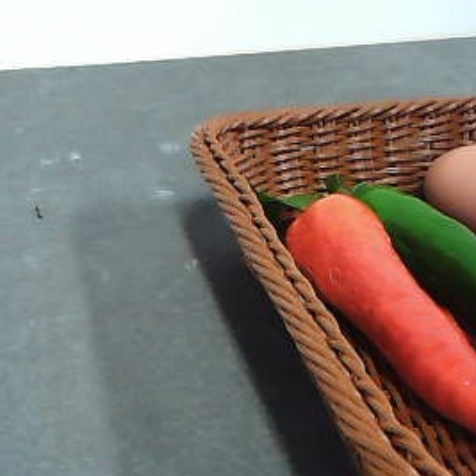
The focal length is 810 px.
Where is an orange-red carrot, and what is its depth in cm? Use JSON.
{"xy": [339, 243], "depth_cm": 33.8}
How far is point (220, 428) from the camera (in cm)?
31.7
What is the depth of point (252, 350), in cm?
35.9
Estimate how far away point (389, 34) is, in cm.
74.6
